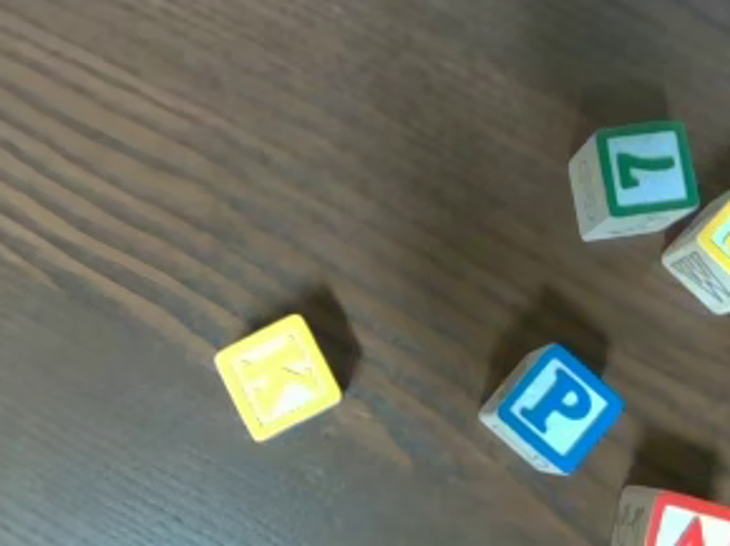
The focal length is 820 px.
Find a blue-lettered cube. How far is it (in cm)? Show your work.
Pixel: (555, 408)
Edges: (512, 376), (592, 444)
Size in the image = √((592 - 512)² + (444 - 376)²) = 105 px
Physical size ≈ 3.2 cm
Distance from the camera = focal length × physical size / size in the image = 820 × 3.2 / 105 = 25.0 cm
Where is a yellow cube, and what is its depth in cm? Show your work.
Pixel: (275, 371)
Edges: (254, 333), (298, 421)
Size in the image = √((298 - 254)² + (421 - 333)²) = 98 px
Physical size ≈ 3.0 cm
Distance from the camera = focal length × physical size / size in the image = 820 × 3.0 / 98 = 25.1 cm
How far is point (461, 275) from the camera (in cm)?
28.5
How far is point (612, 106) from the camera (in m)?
0.292
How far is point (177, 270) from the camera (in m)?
0.282
